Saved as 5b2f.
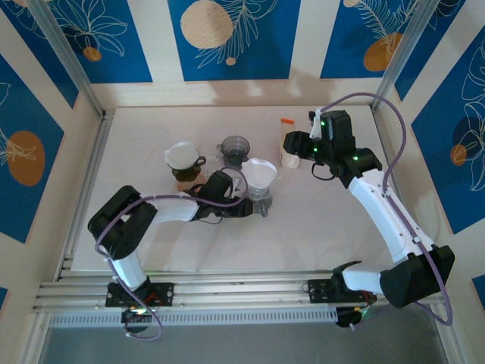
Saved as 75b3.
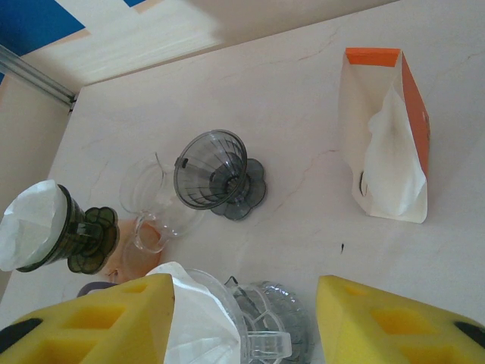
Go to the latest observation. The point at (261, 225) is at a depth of 39.9 centimeters.
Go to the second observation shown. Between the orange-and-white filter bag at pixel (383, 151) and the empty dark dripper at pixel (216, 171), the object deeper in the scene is the empty dark dripper.
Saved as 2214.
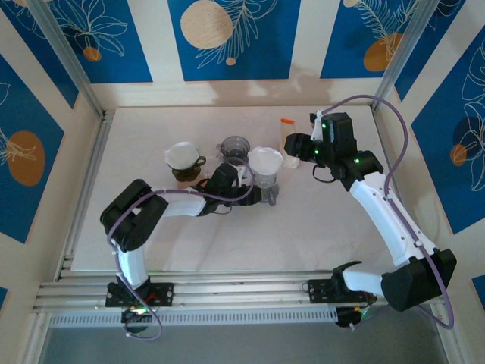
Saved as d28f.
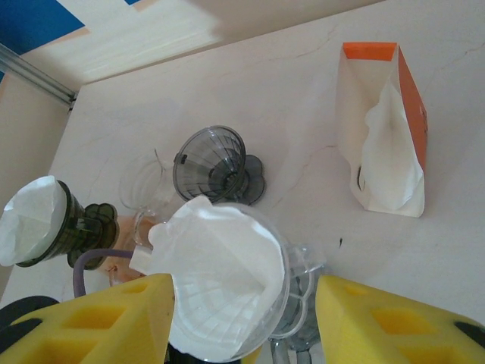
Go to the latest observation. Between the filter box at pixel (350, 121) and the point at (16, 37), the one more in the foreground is the filter box at pixel (350, 121).
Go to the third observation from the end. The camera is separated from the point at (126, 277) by 40.2 centimeters.
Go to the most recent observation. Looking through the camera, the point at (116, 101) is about 67.4 centimeters away.
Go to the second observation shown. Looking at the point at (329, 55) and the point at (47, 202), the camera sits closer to the point at (47, 202).
